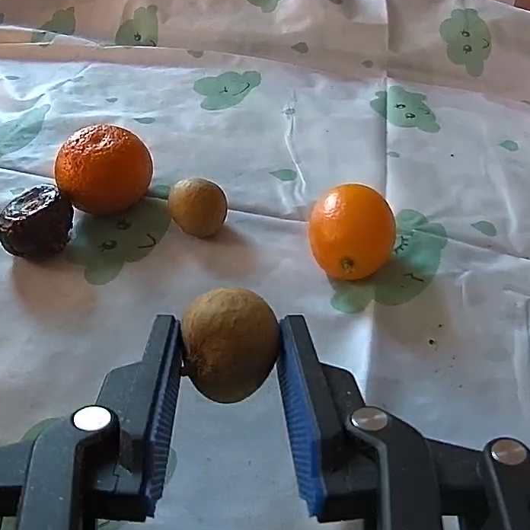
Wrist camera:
**Question:** To put the dark wrinkled fruit @ 35,225 on the opposite side of the small brown fruit @ 196,201 in the camera's view, should it be moved right or left?
(A) left (B) right
**Answer:** B

**Question:** Which side of the dark wrinkled fruit @ 35,225 would I tap, right or left as seen in the image, to move it farther from the round brown fruit @ 229,328?
(A) left (B) right
**Answer:** B

**Question:** Would shifting the small orange @ 352,228 a little to the left in the picture bring it closer to the round brown fruit @ 229,328 there?
(A) yes (B) no
**Answer:** A

**Question:** If the arm on the image's right takes whichever of the two is further right, which does it take, the small orange @ 352,228 or the small brown fruit @ 196,201?
(A) the small orange (B) the small brown fruit
**Answer:** A

**Question:** Would a stick that only spans the distance from the camera to the small brown fruit @ 196,201 be long enough to touch the round brown fruit @ 229,328 from the camera?
(A) no (B) yes
**Answer:** B

